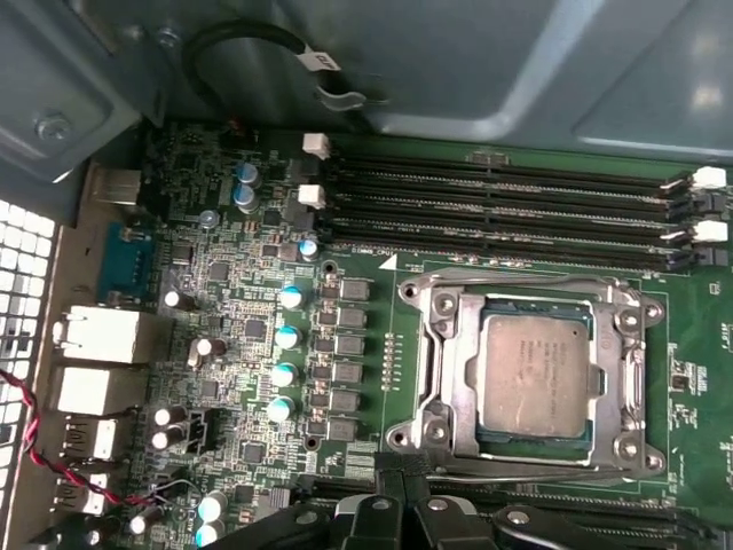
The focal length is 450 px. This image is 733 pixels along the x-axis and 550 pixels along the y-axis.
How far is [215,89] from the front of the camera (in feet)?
0.528

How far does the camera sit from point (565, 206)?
17.9 centimetres

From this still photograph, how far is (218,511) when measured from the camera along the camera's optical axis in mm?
157

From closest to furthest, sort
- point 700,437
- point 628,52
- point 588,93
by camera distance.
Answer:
point 628,52 → point 588,93 → point 700,437

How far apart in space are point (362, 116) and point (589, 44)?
0.084 metres

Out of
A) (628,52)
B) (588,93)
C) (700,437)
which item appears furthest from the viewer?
(700,437)

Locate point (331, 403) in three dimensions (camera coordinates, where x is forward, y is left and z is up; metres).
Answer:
(0.164, 0.013, -0.044)

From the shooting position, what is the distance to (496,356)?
16.5 centimetres

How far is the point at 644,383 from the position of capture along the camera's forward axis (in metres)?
0.167

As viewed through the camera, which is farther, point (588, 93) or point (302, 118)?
point (302, 118)

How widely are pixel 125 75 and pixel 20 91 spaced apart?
0.030 m

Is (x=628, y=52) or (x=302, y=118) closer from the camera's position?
(x=628, y=52)

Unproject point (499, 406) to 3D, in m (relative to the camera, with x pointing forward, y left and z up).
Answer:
(0.163, -0.048, -0.045)

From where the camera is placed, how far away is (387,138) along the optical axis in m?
0.186

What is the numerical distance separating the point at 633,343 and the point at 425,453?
88mm

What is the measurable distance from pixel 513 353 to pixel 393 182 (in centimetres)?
8.0

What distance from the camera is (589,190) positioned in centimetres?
18.0

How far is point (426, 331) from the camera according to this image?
170mm

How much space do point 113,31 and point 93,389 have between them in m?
0.106

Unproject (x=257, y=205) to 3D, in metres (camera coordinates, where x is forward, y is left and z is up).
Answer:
(0.180, 0.043, 0.030)

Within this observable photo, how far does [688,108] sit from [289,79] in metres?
0.136

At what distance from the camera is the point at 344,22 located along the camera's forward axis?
0.131 metres
